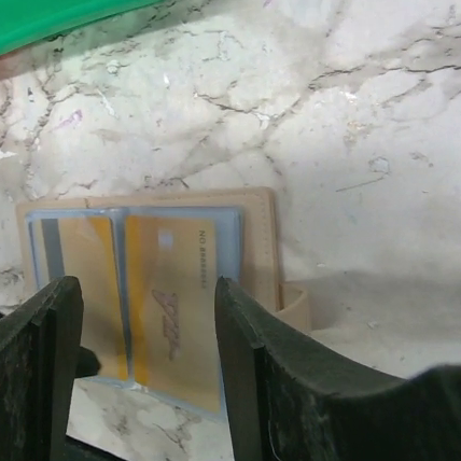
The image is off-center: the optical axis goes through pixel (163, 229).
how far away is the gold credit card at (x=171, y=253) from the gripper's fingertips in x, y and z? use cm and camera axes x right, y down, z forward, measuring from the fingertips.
(0.9, -0.7, 7.2)
